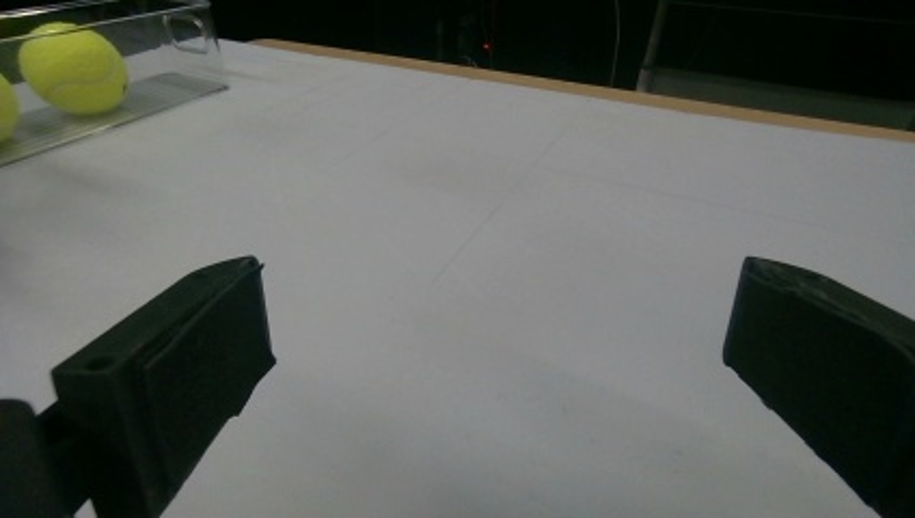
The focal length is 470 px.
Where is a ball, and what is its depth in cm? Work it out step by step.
Location: (72, 67)
Opposite edges: (47, 100), (102, 36)
Size in the image = √((102 - 47)² + (100 - 36)²) = 84 px
Actual size ≈ 6.0 cm
Distance = focal length · actual size / size in the image = 470 · 6.0 / 84 = 33.6 cm
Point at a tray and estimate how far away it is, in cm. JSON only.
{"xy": [139, 100], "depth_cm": 37.7}
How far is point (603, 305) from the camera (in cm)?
20.4
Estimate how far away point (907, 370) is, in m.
0.056
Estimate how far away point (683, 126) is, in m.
0.361
